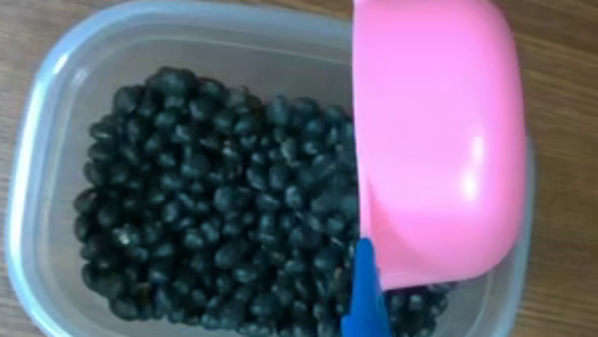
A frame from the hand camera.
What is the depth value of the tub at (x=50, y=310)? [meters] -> 0.196 meters
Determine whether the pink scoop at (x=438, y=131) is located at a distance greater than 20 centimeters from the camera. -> no
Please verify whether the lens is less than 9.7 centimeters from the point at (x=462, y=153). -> no
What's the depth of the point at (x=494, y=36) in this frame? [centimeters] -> 13.3 centimeters
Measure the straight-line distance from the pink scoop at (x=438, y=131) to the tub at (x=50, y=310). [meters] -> 0.132 meters
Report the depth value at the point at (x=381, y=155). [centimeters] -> 12.7 centimeters
